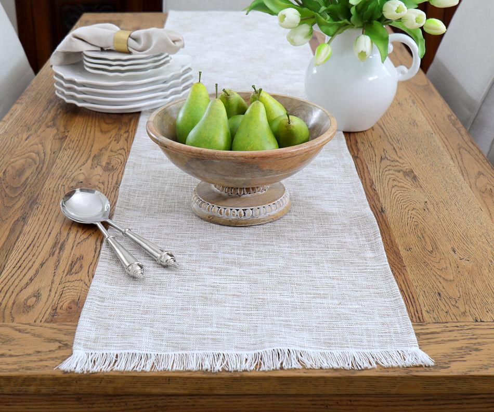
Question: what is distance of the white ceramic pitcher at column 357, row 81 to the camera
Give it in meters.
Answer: Approximately 1.37 m.

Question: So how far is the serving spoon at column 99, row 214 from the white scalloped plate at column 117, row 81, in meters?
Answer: Best guess: 0.40 m.

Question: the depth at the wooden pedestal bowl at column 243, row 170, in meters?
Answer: About 1.05 m from the camera.

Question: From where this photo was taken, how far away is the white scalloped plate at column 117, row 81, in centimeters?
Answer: That's 144 cm.

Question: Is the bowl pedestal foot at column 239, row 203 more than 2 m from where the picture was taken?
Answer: no

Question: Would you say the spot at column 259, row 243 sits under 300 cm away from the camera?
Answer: yes

